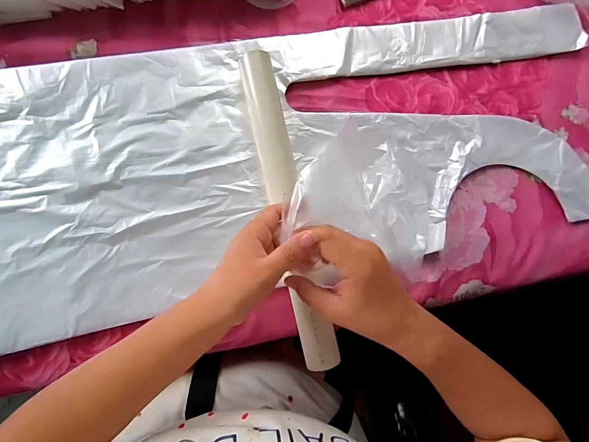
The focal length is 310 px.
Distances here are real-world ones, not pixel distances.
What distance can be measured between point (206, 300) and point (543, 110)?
50.8 cm

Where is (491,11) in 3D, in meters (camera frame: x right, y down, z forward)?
(0.280, -0.298, 0.451)

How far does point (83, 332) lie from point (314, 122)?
35.7cm

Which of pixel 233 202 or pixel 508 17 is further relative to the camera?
pixel 508 17

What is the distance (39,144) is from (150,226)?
0.498 ft

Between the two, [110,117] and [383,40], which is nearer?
[110,117]

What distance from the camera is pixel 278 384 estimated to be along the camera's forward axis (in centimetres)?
38.1

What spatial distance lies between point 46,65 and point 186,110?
159 millimetres

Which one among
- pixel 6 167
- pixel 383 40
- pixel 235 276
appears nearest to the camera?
pixel 235 276

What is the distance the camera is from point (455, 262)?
0.404 meters

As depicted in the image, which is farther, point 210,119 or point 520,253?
point 520,253

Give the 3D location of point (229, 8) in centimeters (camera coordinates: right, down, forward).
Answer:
(-8.4, -27.3, 39.9)

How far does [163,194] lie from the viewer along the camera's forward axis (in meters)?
0.361

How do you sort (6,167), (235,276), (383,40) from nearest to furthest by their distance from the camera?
(235,276)
(6,167)
(383,40)

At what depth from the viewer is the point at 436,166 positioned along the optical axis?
1.332 feet

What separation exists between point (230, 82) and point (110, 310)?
29.9cm

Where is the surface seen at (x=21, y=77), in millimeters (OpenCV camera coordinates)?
(-304, -159, 341)

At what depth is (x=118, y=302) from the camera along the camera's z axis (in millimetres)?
340

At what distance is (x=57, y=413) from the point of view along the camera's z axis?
22.8cm

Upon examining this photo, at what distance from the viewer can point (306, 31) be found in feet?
1.327

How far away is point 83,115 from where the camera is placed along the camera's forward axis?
35.3cm

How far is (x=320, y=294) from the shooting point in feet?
0.861

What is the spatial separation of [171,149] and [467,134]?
378 mm
